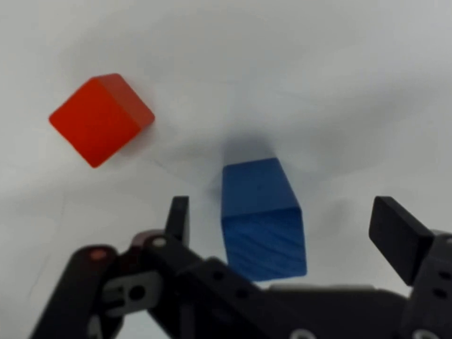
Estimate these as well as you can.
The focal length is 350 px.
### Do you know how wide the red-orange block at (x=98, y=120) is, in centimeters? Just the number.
3.9

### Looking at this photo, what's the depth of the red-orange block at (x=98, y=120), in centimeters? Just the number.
14.2

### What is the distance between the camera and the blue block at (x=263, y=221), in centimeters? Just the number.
12.3

